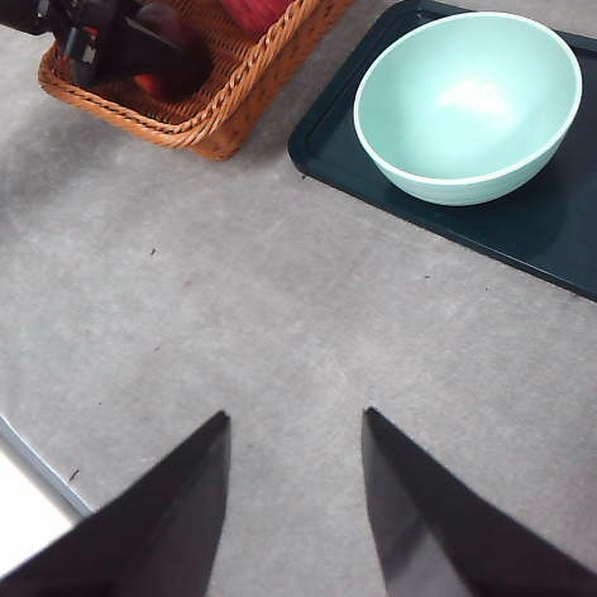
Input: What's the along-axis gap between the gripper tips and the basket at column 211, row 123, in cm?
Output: Around 27.5cm forward.
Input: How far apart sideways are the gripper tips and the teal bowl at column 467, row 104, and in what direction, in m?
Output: Should be 0.113m to the right.
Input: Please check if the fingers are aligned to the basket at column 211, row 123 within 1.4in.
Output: No.
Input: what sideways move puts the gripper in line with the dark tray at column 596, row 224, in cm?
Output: Roughly 16.8cm to the right for the dark tray at column 596, row 224.
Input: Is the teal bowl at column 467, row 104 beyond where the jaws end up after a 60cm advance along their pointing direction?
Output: No.
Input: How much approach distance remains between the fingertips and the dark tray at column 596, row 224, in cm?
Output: 20.6cm.
